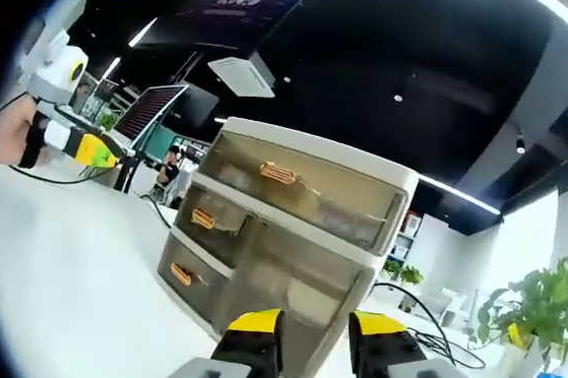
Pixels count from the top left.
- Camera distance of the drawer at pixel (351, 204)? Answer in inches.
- 7 inches.
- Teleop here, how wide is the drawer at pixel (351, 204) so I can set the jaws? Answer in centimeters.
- 5 centimeters.
